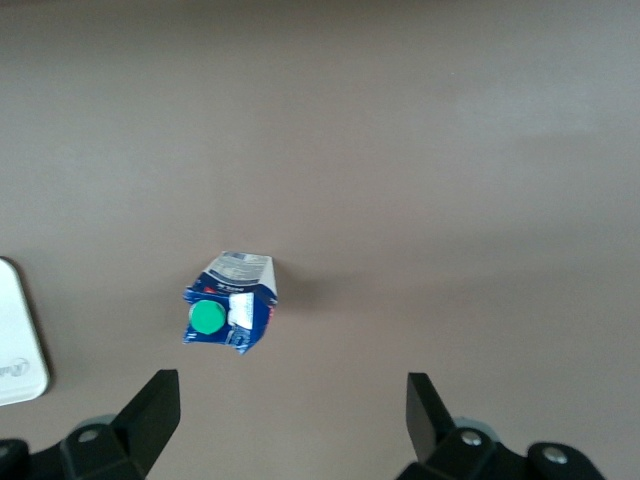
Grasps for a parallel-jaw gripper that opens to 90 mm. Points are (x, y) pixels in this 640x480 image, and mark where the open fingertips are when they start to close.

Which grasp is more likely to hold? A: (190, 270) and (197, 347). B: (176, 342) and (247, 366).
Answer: A

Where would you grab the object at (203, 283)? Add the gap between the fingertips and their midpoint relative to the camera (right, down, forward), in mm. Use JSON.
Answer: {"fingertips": [[186, 314], [271, 332]], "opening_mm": 89, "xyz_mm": [-97, 86, 401]}

